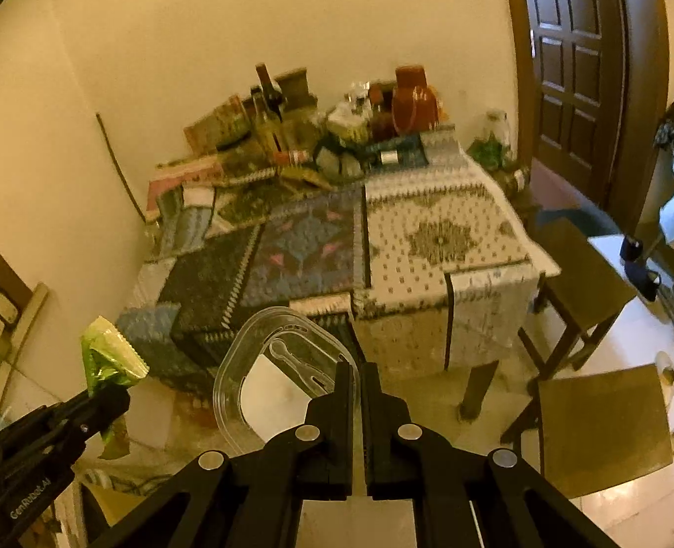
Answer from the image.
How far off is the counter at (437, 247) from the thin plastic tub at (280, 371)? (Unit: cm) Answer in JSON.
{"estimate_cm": 32.3}
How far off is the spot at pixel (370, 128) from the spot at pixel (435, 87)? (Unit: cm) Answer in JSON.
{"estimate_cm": 36.5}
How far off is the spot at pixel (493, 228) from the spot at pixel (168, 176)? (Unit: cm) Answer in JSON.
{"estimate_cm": 81.1}
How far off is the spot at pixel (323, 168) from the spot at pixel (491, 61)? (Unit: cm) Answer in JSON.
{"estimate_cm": 70.1}
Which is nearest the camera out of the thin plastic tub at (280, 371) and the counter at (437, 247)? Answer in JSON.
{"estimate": "thin plastic tub"}
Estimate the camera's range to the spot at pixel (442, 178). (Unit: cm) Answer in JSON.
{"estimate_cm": 52.9}
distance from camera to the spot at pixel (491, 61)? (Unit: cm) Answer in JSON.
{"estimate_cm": 70.0}
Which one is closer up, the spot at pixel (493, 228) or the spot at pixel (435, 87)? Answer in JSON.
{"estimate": "spot at pixel (493, 228)"}
